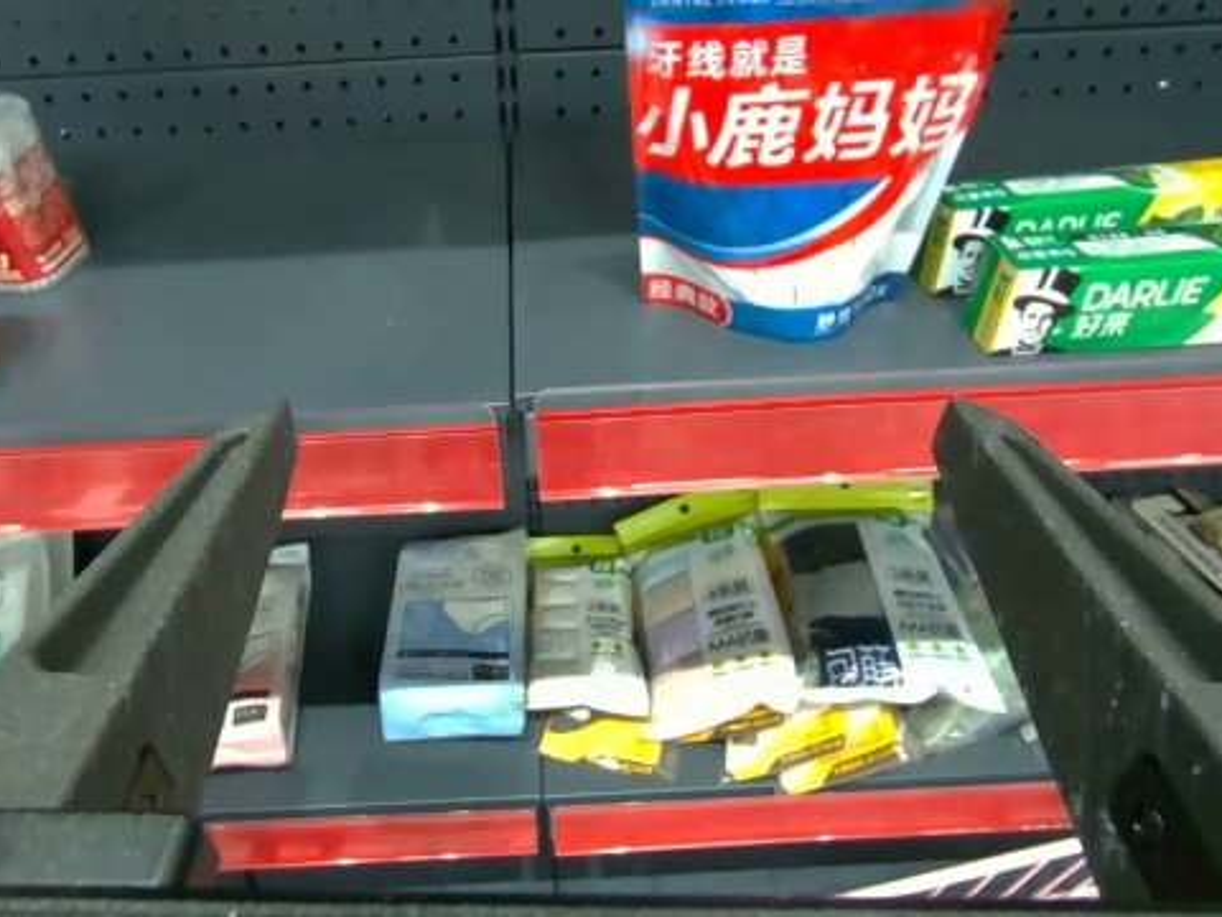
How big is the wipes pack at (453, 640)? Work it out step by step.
Physical size ≈ 17.8 cm
Edge pixels: (453, 541), (453, 737)
Apparent size = 737 − 541 = 196 px
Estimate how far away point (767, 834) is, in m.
0.683
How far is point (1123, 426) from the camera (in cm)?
38.2
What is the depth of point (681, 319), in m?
0.411
